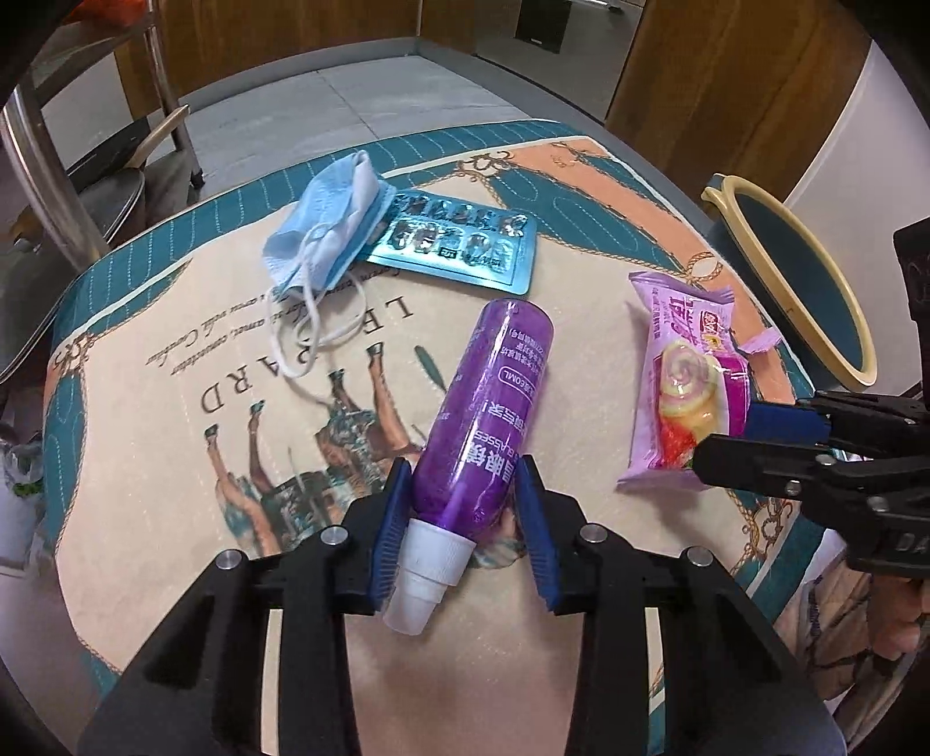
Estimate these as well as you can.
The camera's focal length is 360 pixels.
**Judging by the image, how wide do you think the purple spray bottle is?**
about 1.1in

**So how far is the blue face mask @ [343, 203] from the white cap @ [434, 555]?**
about 6.2in

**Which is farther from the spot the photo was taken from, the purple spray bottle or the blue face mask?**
the blue face mask

